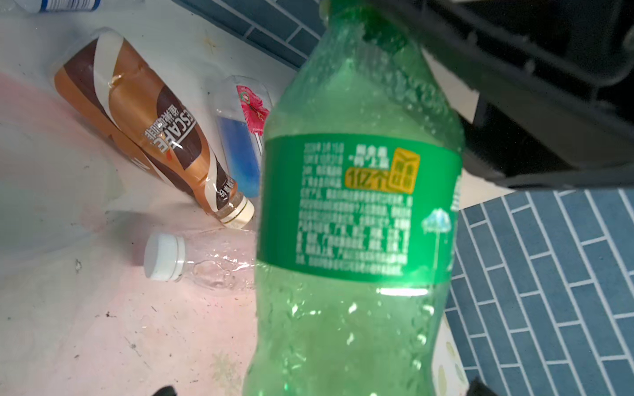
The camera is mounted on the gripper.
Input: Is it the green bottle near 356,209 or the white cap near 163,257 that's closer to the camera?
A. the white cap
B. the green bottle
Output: B. the green bottle
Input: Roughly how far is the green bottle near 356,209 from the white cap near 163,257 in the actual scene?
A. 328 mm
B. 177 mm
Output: B. 177 mm
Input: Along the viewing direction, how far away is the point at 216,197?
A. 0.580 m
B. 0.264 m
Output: B. 0.264 m
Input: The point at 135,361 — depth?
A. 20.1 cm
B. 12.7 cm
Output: A. 20.1 cm
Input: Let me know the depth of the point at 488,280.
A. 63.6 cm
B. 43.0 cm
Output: A. 63.6 cm
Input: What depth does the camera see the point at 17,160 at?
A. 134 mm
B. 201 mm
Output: B. 201 mm
